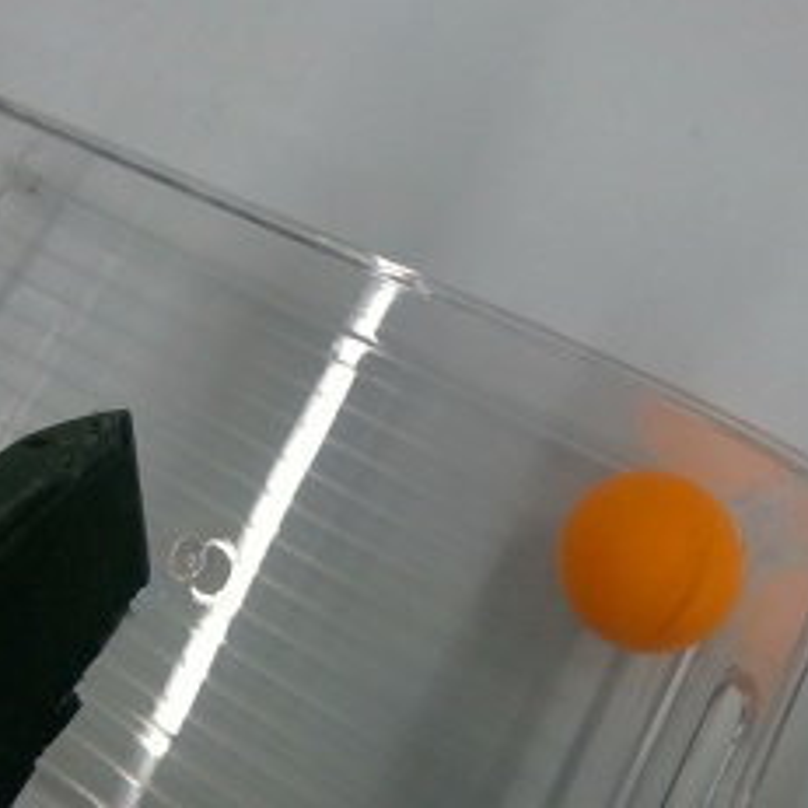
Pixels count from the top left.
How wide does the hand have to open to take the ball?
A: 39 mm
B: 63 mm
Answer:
A
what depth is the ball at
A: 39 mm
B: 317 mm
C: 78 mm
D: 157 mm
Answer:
D
